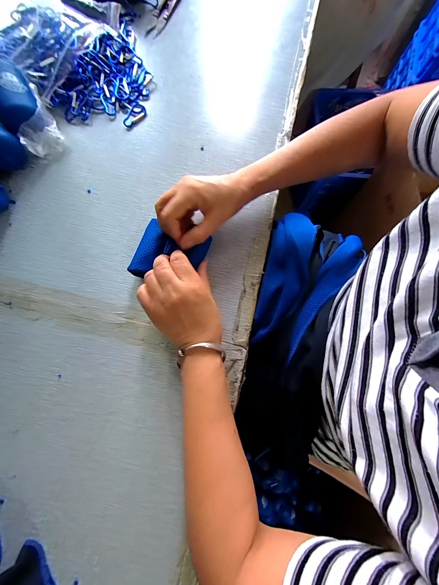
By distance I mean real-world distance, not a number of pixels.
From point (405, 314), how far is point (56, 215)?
1.418 ft

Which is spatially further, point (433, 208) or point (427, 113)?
point (427, 113)

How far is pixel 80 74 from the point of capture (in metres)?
0.362

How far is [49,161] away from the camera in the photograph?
347mm

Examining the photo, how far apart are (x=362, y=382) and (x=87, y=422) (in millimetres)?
303

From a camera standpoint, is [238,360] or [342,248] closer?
[238,360]

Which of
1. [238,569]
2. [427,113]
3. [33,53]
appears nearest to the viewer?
[238,569]

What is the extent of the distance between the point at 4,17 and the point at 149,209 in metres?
0.467

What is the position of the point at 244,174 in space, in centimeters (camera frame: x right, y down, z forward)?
(3.1, -14.3, 27.4)

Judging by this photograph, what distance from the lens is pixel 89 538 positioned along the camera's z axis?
25.1cm

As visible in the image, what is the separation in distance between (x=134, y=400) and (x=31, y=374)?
0.135m

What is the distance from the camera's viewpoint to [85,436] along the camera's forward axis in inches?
10.57

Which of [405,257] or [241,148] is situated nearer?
[405,257]

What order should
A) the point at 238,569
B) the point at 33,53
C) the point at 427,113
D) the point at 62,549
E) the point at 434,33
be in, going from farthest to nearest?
1. the point at 434,33
2. the point at 33,53
3. the point at 62,549
4. the point at 427,113
5. the point at 238,569

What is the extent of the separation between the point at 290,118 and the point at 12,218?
45.4 centimetres

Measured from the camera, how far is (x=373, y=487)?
164mm

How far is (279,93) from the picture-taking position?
0.381 metres

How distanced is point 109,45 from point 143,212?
0.302 meters

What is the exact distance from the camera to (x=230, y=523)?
0.600ft

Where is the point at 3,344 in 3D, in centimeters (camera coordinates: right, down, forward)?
(-27.8, 6.6, 29.1)

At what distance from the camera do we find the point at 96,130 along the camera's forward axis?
1.187ft

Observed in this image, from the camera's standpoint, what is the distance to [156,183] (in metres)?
0.343

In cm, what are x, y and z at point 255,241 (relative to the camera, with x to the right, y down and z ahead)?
(5.2, -7.3, 32.3)
